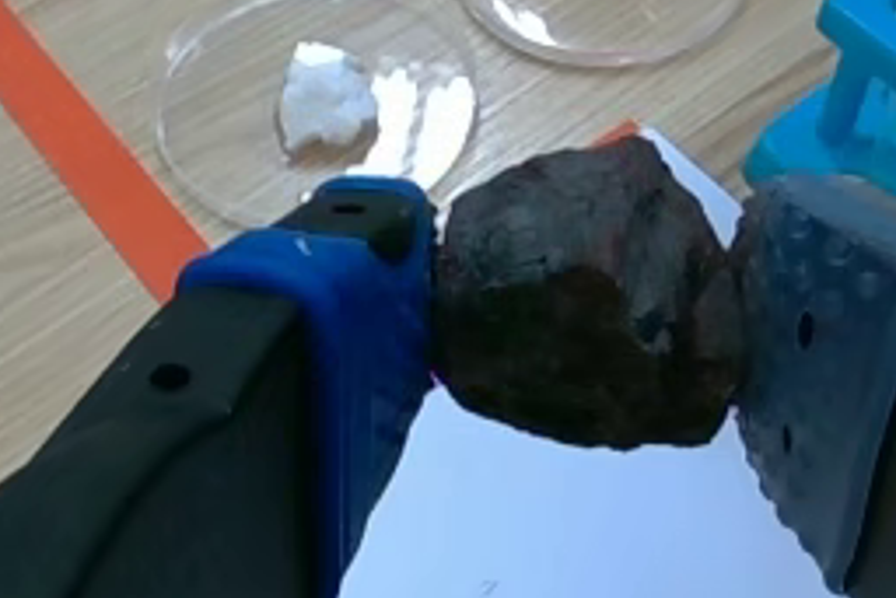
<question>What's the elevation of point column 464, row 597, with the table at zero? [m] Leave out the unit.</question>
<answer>0.000</answer>
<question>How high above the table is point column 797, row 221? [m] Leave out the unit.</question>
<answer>0.193</answer>
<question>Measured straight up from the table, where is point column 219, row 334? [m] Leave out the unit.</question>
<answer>0.210</answer>
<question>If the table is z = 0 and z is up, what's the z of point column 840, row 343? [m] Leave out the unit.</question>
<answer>0.192</answer>
